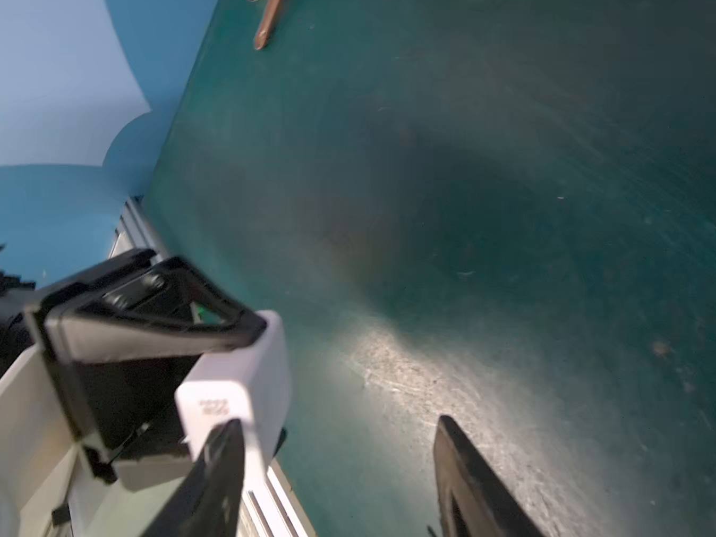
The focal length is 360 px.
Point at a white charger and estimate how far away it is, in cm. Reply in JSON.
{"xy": [237, 383], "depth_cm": 13.1}
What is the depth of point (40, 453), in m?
0.151
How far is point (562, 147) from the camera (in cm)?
23.9
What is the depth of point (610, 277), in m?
0.213
